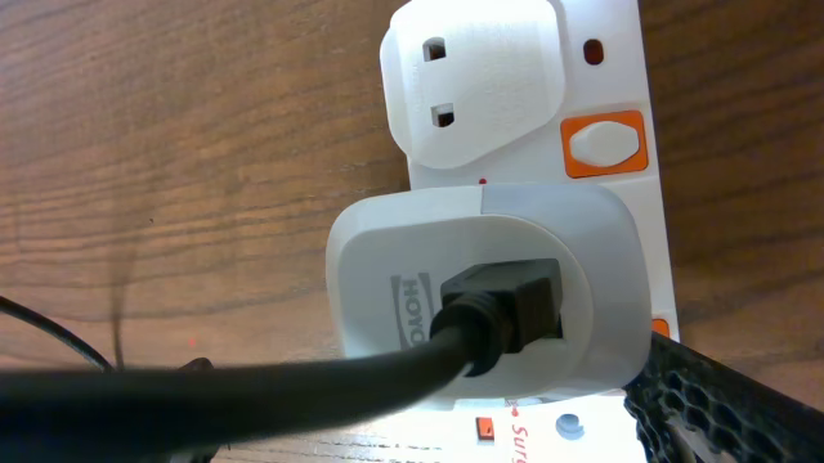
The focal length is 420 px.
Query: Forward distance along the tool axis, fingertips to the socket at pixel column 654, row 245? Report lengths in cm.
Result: Roughly 2.5 cm ahead of the tips.
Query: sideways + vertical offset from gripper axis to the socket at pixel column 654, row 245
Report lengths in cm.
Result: In the gripper's frame, pointing the fingers straight at the socket at pixel column 654, row 245 calls for a shift of 6.4 cm to the right and 2.3 cm up.
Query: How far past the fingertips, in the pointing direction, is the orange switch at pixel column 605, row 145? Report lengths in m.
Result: 0.033 m in the pointing direction.
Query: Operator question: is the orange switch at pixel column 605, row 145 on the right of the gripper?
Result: yes
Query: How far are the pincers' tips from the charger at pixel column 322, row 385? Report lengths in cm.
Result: The fingertips are 6.7 cm from the charger at pixel column 322, row 385.
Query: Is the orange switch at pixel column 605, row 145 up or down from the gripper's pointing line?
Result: In the tool frame, the vertical direction toward the orange switch at pixel column 605, row 145 is up.
